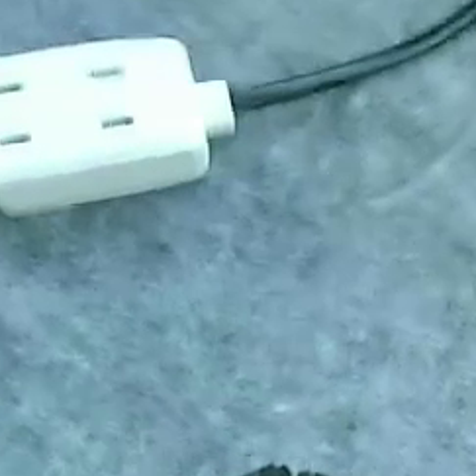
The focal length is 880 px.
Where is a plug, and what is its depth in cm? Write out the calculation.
Location: (81, 124)
Opposite edges: (89, 44), (112, 197)
Span in pixels = √((112 - 89)² + (197 - 44)²) = 155 px
True span ≈ 3.4 cm
Depth = focal length · true span / span in pixels = 880 · 3.4 / 155 = 19.3 cm
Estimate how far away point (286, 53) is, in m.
0.221
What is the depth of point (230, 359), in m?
0.206
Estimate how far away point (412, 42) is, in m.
0.224
